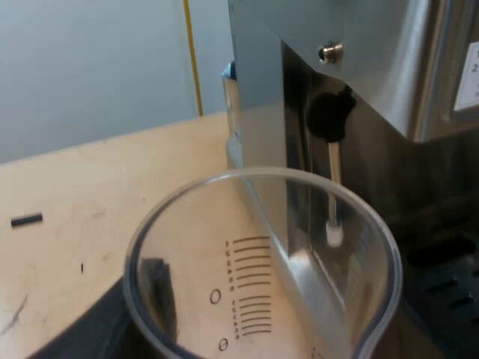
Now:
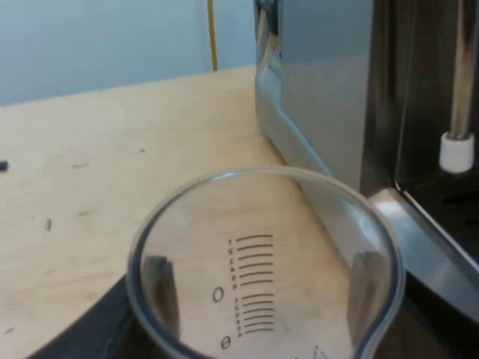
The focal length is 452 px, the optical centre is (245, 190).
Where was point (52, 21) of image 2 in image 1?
[50, 54]
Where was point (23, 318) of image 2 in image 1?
hidden
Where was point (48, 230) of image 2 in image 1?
[81, 273]
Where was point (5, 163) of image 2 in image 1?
[41, 215]
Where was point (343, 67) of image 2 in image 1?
hidden
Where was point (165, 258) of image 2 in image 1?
moved
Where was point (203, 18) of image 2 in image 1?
[184, 43]
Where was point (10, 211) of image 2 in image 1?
[52, 256]
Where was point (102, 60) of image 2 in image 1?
[96, 85]
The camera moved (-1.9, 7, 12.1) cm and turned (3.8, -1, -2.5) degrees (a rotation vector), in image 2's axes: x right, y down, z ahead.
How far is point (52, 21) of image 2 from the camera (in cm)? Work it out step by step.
In image 1: (50, 54)
Lens distortion: small
With the camera's turn undone = (50, 54) rotated by (-3.8, 1, 2.5) degrees = (68, 79)
Shift in y = 79 - 21 = 58 px
Pixels from centre = 79 - 190 = -111 px
Depth = (focal length * move down - pixels from centre * move ahead) / shift = (452 * 7 - (-111) * 12.1) / 58 = (3164 - (-1343.1)) / 58 = 4507.1 / 58 = 77.7 cm
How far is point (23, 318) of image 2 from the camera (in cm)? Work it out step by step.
In image 1: hidden, so can't triangulate
Estimated depth: about 24.4 cm
